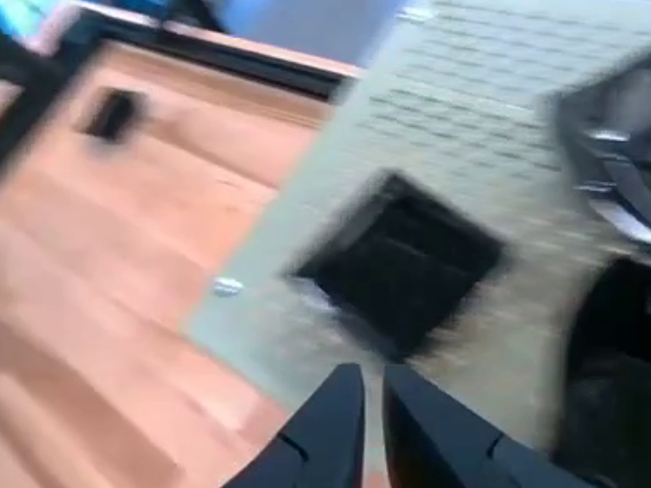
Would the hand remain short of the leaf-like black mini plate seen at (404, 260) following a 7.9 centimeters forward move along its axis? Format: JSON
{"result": true}
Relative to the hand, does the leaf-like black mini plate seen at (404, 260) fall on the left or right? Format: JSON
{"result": "right"}
